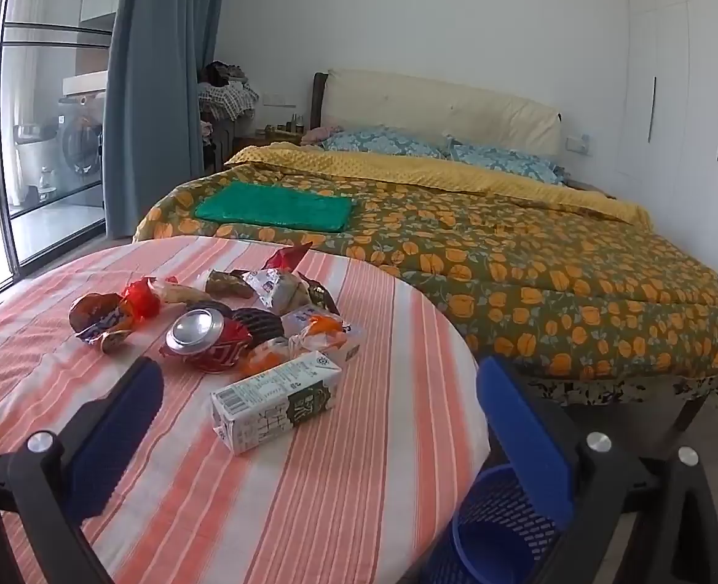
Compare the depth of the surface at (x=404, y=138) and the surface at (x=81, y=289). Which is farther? The surface at (x=404, y=138) is deeper.
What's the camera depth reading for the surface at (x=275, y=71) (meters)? 2.34 metres, roughly.
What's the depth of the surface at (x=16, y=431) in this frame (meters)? About 0.23 metres from the camera.
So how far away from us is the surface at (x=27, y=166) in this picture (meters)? It's 1.64 metres away.
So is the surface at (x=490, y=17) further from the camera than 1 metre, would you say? yes
